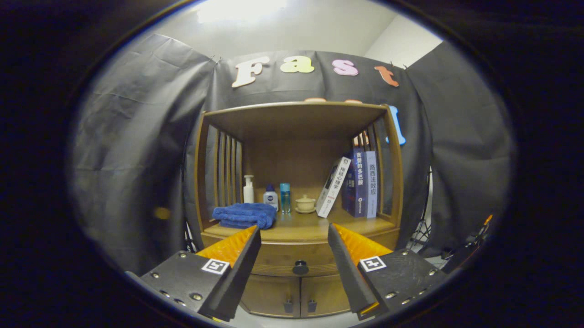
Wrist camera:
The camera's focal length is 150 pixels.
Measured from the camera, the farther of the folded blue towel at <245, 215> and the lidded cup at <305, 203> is the lidded cup.
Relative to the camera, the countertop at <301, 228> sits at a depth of 414 millimeters.
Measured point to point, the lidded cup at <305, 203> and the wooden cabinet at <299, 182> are 149 millimeters apart.
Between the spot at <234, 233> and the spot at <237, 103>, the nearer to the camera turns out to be the spot at <234, 233>.
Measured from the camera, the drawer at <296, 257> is 311 millimeters away.
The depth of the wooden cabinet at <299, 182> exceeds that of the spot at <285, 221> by 205 millimeters.
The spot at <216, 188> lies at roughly 442 millimeters from the camera.
